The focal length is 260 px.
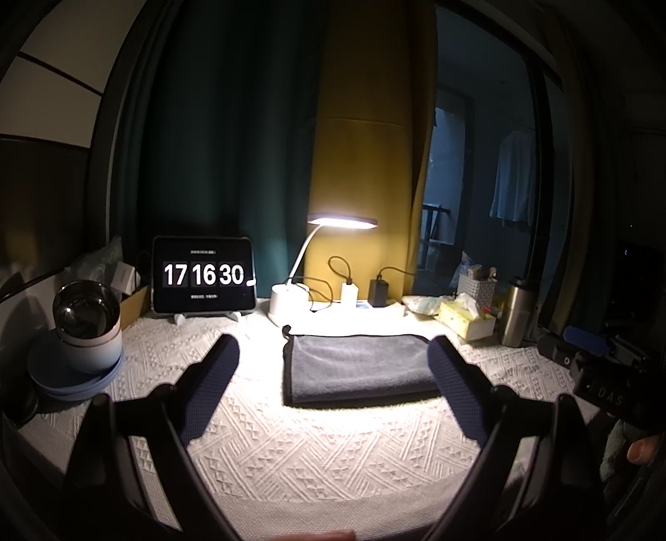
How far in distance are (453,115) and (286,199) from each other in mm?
2545

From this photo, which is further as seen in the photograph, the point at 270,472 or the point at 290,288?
the point at 290,288

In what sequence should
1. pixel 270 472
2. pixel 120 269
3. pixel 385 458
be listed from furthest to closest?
pixel 120 269 → pixel 385 458 → pixel 270 472

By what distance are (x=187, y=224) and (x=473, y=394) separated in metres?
0.650

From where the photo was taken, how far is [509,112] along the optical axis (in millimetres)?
1520

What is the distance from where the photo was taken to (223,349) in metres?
0.095

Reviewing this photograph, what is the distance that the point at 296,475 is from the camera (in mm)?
202

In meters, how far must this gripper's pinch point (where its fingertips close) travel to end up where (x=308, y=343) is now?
0.369

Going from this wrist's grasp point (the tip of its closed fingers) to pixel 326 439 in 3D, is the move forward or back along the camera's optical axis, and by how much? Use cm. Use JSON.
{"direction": "forward", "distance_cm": 13.2}

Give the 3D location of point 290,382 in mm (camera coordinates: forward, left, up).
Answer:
(348, 61, -170)

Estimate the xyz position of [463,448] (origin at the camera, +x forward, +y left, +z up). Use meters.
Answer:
(0.235, -0.172, -0.234)

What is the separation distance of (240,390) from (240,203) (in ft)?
1.433

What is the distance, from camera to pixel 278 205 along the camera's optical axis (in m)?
0.603

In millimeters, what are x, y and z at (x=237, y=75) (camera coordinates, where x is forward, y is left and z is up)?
(475, 236, 487)

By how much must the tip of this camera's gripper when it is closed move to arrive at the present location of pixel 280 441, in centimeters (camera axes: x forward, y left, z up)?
(11.7, 6.0, -17.2)

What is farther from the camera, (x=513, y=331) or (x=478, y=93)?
(x=478, y=93)

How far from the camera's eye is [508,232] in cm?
175.6

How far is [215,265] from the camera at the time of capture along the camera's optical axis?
55.2cm

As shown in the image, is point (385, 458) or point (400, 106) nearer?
point (385, 458)

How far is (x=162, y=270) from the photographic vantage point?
1.572ft

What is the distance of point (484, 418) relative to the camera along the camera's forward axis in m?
0.060

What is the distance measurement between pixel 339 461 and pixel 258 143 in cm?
63.1

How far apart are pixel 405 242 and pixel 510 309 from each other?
0.325m

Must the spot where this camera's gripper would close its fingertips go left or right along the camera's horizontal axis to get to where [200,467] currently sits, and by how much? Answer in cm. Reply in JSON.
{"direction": "left", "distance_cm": 13.9}

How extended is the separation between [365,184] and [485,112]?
7.448ft

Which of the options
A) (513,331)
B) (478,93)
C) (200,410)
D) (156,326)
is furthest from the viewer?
(478,93)

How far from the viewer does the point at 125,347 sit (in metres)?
0.332
